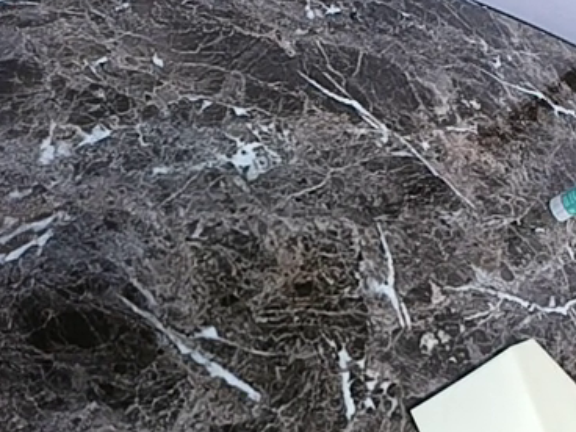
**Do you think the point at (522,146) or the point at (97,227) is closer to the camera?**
the point at (97,227)

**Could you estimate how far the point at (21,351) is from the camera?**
214 millimeters

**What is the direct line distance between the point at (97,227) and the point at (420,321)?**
201 millimeters

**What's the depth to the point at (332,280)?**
310 millimeters

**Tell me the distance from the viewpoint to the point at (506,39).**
593 millimeters

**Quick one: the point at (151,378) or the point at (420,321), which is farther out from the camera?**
the point at (420,321)

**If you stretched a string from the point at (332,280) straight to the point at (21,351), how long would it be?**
175 millimeters

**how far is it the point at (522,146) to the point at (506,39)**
182 millimeters

